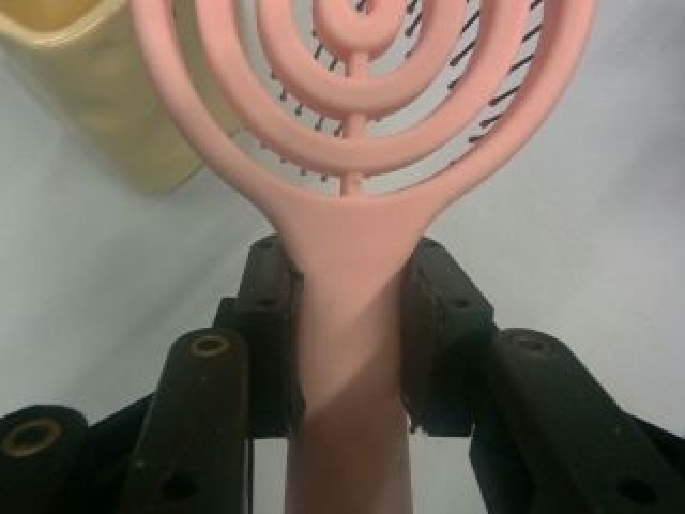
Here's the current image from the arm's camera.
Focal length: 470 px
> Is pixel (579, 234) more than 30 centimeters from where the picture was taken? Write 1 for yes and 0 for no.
0
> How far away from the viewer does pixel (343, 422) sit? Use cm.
9.0 centimeters
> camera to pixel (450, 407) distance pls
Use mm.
80 millimeters
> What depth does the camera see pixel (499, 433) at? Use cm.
6.9 centimeters
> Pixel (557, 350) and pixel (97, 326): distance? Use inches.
7.9 inches
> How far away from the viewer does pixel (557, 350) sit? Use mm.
74 millimeters
